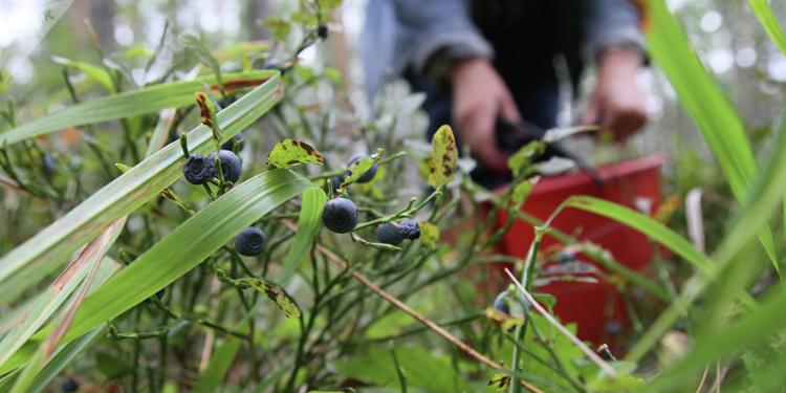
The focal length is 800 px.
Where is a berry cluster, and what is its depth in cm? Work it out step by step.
Position in the image: (209, 169)
Edges: (182, 171), (242, 165)
Apparent size = sqrt((242 - 182)**2 + (171 - 165)**2) = 60 px
True size ~ 1.4 cm
Distance = focal length * true size / apparent size = 800 * 1.4 / 60 = 18.7 cm
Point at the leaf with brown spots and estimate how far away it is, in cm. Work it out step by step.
Position in the image: (273, 295)
Edges: (243, 278), (300, 312)
Apparent size = sqrt((300 - 243)**2 + (312 - 278)**2) = 66 px
True size ~ 1.5 cm
Distance = focal length * true size / apparent size = 800 * 1.5 / 66 = 18.2 cm
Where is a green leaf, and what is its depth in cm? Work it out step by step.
Position in the image: (304, 233)
Edges: (284, 283), (321, 189)
Apparent size = sqrt((321 - 284)**2 + (283 - 189)**2) = 101 px
True size ~ 2.5 cm
Distance = focal length * true size / apparent size = 800 * 2.5 / 101 = 19.8 cm
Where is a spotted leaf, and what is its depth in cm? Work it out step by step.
Position in the image: (292, 154)
Edges: (267, 156), (321, 154)
Apparent size = sqrt((321 - 267)**2 + (156 - 154)**2) = 54 px
True size ~ 1.2 cm
Distance = focal length * true size / apparent size = 800 * 1.2 / 54 = 17.8 cm
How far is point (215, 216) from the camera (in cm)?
18.0
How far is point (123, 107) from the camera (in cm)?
22.3
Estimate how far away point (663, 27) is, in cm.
15.7
